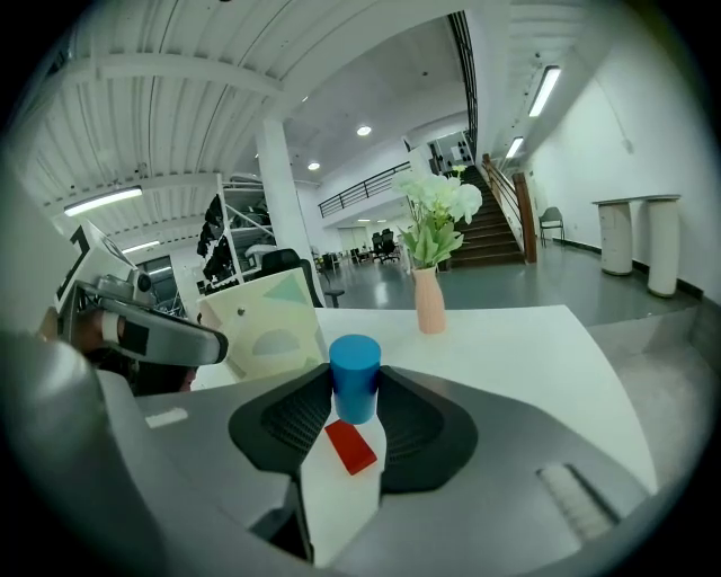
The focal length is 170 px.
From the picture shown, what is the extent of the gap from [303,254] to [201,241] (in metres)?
1.838

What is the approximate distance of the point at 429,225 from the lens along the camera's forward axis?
23.8 cm

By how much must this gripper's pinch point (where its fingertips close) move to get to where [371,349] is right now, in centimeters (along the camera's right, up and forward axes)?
(1.5, 1.1, -0.4)

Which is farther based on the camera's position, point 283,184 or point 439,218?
point 283,184

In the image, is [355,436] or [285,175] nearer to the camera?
[355,436]

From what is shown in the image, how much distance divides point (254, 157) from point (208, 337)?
2.986m

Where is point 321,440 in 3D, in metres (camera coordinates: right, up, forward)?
(-0.042, -0.182, 0.154)

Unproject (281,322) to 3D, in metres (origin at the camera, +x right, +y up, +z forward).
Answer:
(-0.098, -0.051, 0.206)

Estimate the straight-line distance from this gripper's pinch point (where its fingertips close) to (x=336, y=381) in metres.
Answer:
0.014

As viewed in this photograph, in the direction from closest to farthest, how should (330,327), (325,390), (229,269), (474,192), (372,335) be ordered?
(325,390) → (474,192) → (372,335) → (330,327) → (229,269)

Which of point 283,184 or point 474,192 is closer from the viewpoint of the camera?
point 474,192

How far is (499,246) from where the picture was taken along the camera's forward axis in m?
2.268

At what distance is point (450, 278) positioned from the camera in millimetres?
2283

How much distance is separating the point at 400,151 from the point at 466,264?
4939 mm

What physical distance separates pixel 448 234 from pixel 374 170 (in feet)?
21.269

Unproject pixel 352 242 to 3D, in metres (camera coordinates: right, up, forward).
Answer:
(-0.190, 1.374, 5.673)

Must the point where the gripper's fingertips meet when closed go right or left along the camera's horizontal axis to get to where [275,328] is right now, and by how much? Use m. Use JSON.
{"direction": "left", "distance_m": 0.097}

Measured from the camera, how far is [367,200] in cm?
562.1

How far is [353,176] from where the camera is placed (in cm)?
567.8

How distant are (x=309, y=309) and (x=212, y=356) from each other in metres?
0.164

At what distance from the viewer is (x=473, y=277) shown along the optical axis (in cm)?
206.0

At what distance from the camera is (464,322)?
0.311m

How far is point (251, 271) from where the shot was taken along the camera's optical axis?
1483 mm

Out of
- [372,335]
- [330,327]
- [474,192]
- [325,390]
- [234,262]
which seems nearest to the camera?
[325,390]

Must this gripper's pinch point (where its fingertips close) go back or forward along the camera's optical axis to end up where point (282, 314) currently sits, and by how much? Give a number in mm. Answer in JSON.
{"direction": "forward", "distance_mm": 101}

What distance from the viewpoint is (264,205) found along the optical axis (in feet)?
5.756

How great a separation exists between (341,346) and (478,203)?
0.841ft
